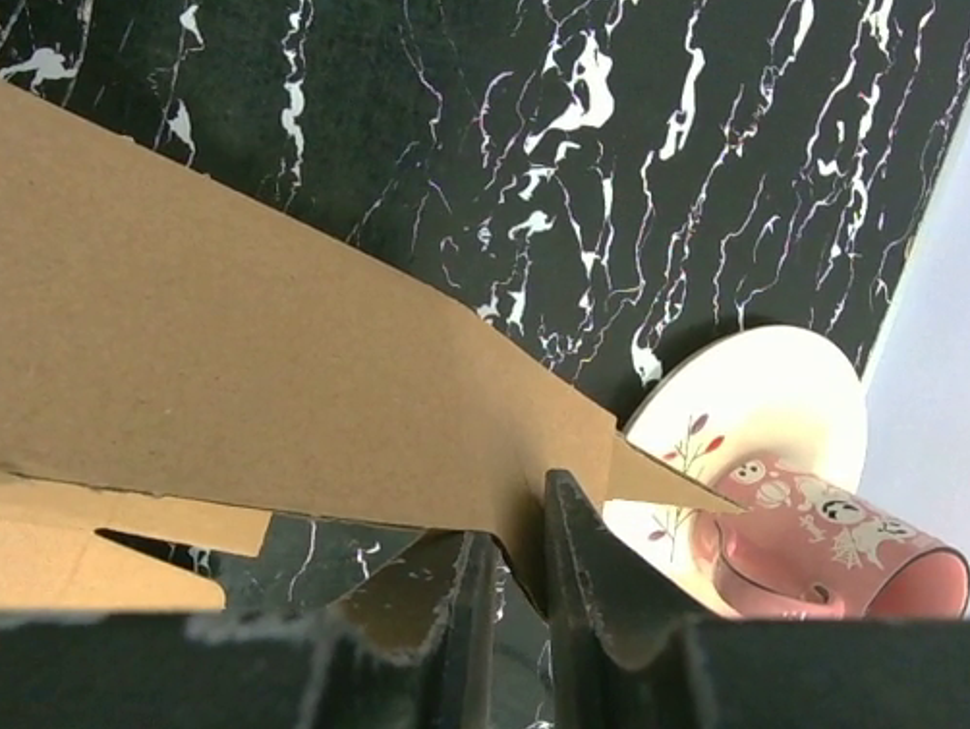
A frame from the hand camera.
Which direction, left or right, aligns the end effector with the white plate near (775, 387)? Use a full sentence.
The white plate near (775, 387) lies to the gripper's right.

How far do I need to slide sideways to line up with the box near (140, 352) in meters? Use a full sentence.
With respect to the gripper tips, the lateral displacement of the box near (140, 352) is 0.053 meters to the left.

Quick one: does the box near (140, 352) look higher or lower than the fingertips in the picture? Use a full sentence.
The box near (140, 352) is higher in the picture.

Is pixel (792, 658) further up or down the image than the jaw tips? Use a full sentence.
Pixel (792, 658) is further down in the image.

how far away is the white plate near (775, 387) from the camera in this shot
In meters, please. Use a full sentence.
The white plate near (775, 387) sits 0.436 meters from the camera.

